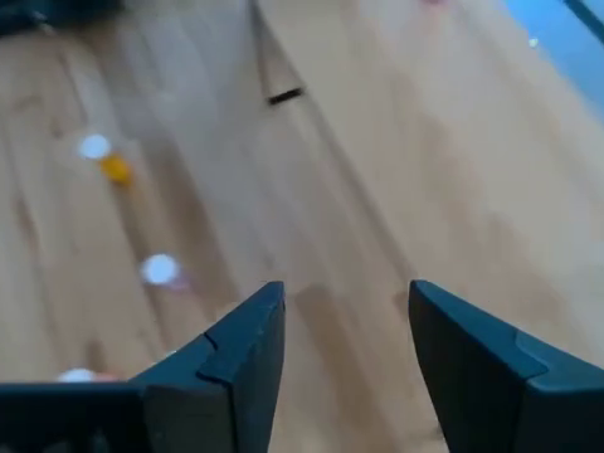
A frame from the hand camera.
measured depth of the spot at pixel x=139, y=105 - 50 cm
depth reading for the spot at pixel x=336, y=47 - 34 cm
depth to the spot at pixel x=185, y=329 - 41 cm
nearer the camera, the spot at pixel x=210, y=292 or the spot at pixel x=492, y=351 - the spot at pixel x=492, y=351
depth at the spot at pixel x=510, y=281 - 27 cm
